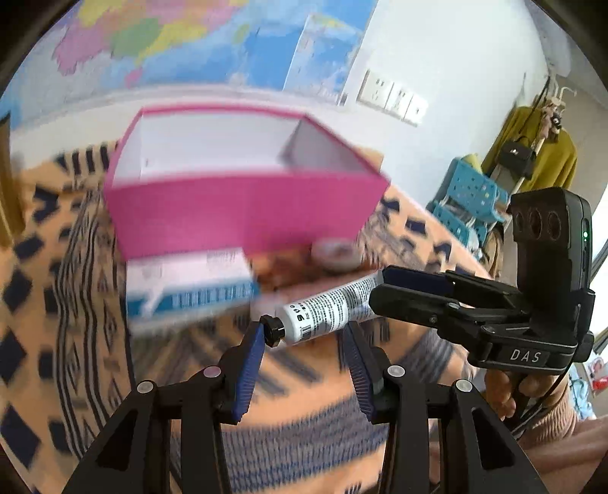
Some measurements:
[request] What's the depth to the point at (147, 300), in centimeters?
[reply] The camera is 16.0 centimeters from the point at (147, 300).
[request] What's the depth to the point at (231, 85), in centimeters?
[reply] The camera is 31.4 centimeters from the point at (231, 85).
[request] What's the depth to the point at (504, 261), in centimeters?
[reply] The camera is 113.5 centimeters from the point at (504, 261).
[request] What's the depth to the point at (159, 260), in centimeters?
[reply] The camera is 19.2 centimeters from the point at (159, 260).
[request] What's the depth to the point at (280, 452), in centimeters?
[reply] The camera is 13.1 centimeters from the point at (280, 452).
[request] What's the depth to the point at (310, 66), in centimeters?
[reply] The camera is 34.0 centimeters from the point at (310, 66).
